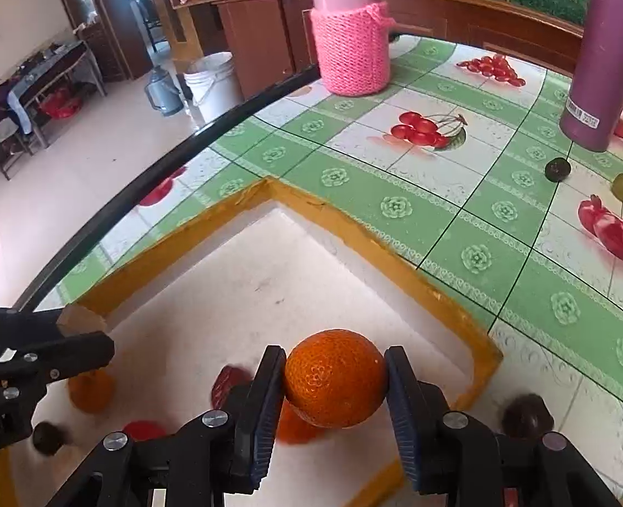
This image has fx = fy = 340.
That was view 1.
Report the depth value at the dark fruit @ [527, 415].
Roughly 12.1 cm
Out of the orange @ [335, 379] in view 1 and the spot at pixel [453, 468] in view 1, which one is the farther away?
The orange @ [335, 379] in view 1
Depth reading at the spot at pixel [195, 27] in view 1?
Roughly 156.0 cm
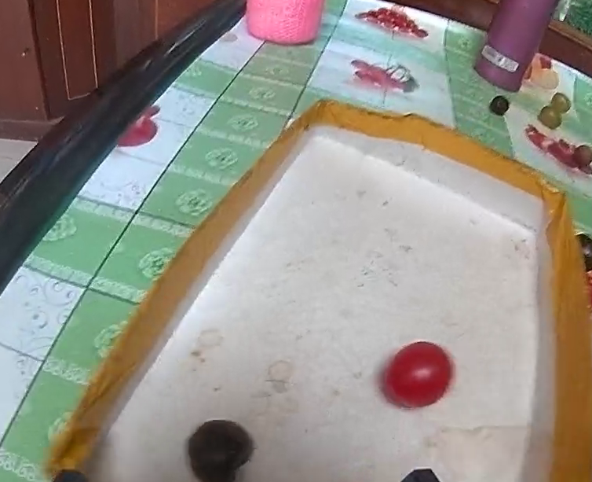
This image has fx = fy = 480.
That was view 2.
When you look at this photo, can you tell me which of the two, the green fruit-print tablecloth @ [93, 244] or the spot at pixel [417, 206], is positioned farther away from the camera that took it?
The spot at pixel [417, 206]
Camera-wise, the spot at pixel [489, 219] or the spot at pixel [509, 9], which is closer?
The spot at pixel [489, 219]
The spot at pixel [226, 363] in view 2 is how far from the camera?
Roughly 20.7 cm
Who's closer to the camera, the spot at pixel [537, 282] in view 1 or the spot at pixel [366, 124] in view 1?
The spot at pixel [537, 282] in view 1
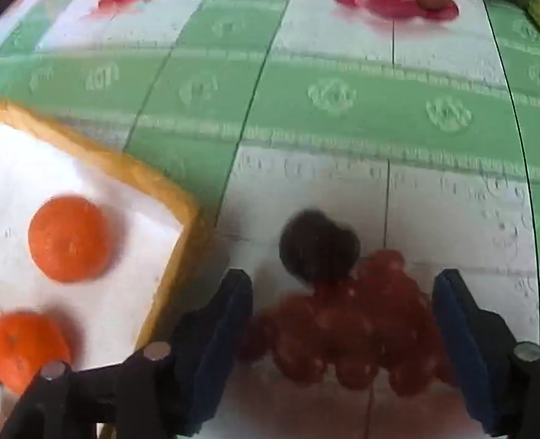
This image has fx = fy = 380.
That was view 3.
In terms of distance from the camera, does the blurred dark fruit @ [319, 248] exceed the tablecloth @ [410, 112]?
Nope
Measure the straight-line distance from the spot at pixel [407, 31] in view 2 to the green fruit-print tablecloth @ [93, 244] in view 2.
Roughly 51.0 cm
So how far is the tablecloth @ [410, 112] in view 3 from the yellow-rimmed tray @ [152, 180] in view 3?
Roughly 12.2 cm
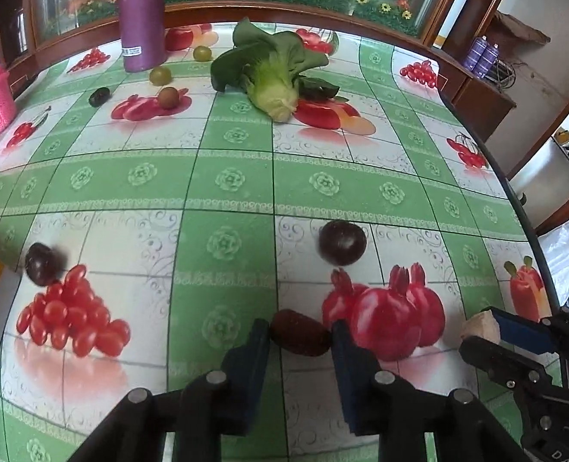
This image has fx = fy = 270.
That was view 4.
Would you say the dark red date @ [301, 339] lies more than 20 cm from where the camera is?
Nope
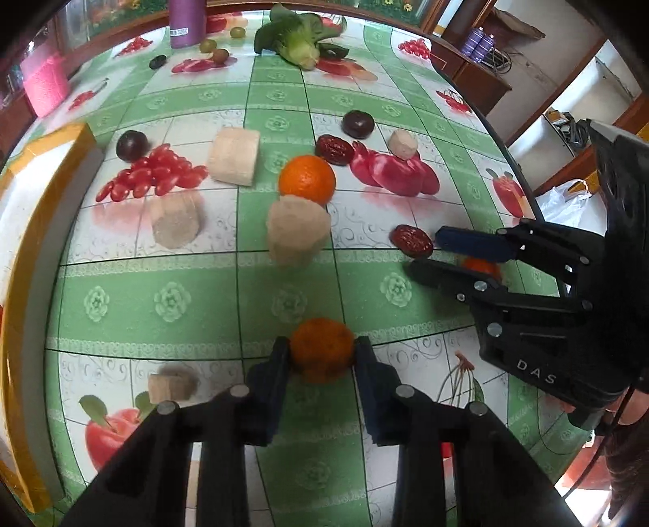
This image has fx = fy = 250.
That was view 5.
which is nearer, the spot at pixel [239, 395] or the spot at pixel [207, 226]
The spot at pixel [239, 395]
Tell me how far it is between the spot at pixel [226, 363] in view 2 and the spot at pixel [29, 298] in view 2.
Roughly 10.6 cm
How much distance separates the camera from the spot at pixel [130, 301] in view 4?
Roughly 12.4 cm
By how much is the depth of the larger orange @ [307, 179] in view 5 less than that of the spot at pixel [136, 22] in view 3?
8.9 cm
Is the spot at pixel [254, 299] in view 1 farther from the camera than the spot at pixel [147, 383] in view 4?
Yep
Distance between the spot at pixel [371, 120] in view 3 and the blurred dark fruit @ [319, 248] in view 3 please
Roughly 7.6 cm
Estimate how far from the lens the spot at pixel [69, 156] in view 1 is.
Roughly 215.0 cm
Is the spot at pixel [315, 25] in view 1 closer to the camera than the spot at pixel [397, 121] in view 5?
Nope
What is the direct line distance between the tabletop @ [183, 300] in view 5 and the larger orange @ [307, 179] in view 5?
Roughly 9.6 cm
